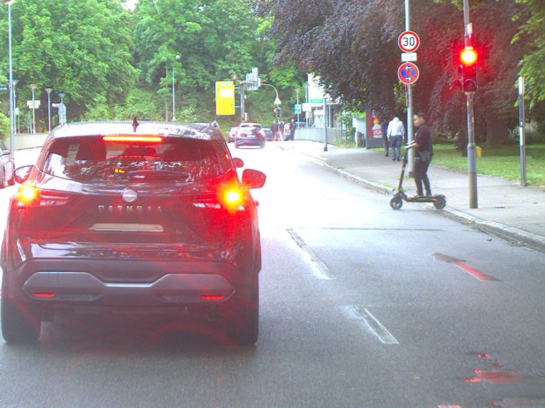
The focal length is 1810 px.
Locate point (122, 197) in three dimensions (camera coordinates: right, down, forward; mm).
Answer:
(-1006, -47, 12096)

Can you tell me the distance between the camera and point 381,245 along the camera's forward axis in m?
25.3

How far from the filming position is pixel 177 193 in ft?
39.8

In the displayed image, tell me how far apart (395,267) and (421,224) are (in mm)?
9763

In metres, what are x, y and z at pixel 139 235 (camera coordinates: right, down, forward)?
(-0.89, 0.21, 12.09)

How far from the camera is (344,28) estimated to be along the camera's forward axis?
67.7 m

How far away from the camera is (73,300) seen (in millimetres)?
11990

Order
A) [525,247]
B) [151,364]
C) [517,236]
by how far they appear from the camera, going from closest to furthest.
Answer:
[151,364] → [525,247] → [517,236]

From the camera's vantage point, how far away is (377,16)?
6155 centimetres

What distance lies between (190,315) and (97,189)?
3.47 ft

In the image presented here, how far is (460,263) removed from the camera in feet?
72.5

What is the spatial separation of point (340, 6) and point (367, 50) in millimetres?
4346

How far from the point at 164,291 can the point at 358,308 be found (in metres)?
4.31

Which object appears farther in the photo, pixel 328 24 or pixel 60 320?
pixel 328 24

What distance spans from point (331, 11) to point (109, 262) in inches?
2277

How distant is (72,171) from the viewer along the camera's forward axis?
12.1m

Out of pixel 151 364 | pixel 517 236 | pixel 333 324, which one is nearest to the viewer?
pixel 151 364

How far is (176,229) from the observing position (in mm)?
12106

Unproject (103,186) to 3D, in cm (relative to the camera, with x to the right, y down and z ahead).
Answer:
(-113, -12, 1209)

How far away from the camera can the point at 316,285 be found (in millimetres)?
18526

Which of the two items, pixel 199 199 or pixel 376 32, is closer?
pixel 199 199

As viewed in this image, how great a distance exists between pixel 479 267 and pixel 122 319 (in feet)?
29.8
